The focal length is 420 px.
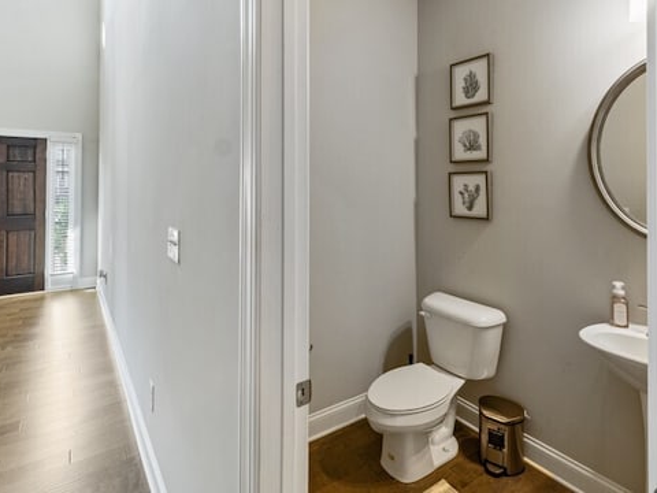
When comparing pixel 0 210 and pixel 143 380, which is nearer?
pixel 143 380

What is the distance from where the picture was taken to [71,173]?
19.1 ft

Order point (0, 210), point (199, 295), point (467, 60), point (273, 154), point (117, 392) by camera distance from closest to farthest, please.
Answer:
point (273, 154) → point (199, 295) → point (467, 60) → point (117, 392) → point (0, 210)

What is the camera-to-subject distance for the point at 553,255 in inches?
76.3

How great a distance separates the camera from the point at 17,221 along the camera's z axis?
5460 millimetres

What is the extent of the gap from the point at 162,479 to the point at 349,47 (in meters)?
2.32

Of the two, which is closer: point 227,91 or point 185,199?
point 227,91

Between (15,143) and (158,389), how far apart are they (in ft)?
16.7

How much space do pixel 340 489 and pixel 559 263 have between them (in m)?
1.45

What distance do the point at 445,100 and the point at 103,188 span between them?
4.33 m

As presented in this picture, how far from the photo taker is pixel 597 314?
1779 mm

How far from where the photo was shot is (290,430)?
873 millimetres

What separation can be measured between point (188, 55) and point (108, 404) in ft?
7.53

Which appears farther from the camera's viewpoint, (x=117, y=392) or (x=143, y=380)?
(x=117, y=392)

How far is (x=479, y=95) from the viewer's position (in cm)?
220

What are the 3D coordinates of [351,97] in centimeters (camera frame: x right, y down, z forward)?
(13, -84, 239)

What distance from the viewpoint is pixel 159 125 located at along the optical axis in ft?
5.86

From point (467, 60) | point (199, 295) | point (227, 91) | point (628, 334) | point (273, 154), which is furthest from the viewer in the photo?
point (467, 60)

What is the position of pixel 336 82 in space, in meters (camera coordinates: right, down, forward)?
(0.05, -0.91, 2.34)

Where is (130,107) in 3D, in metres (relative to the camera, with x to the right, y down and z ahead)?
(-1.22, -0.86, 2.67)

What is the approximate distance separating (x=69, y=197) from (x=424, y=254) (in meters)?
5.24

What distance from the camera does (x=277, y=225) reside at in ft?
2.78

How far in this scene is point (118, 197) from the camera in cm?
342
